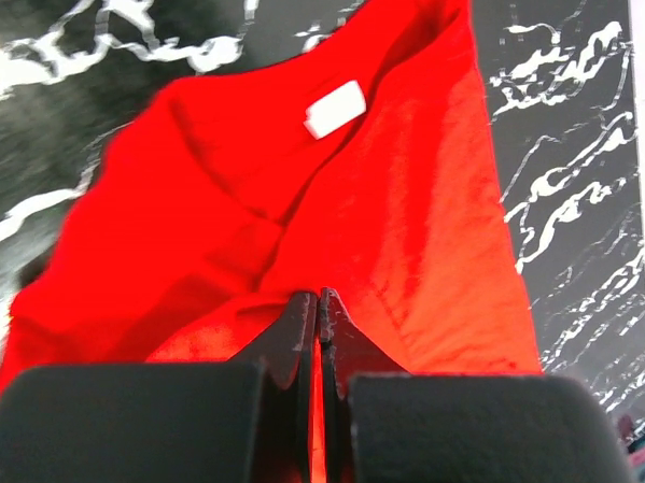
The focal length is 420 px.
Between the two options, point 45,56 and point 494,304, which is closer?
point 45,56

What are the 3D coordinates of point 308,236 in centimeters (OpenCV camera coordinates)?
(-0.7, -0.3, 21.6)

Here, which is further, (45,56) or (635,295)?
(635,295)

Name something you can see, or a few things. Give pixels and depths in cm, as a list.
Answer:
- white neck label [335, 108]: 19.6 cm

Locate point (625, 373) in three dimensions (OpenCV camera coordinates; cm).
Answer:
(36.1, 15.8, 49.2)

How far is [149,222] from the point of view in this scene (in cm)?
18.3

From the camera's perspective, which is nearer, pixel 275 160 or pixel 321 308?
pixel 321 308

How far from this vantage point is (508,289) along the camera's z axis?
31.4 centimetres

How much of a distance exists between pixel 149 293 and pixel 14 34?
4.35 inches

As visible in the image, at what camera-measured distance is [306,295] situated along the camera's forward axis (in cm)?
13.3

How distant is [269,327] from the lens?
102mm

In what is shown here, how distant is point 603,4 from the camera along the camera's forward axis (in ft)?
0.846

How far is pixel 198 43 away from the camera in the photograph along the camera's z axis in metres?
0.171

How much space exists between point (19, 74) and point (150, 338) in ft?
0.391

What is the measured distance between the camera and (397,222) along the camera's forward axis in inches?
9.42

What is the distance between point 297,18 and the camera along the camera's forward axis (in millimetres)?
184

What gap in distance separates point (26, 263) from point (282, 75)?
0.135 metres

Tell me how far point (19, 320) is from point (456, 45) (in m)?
0.237
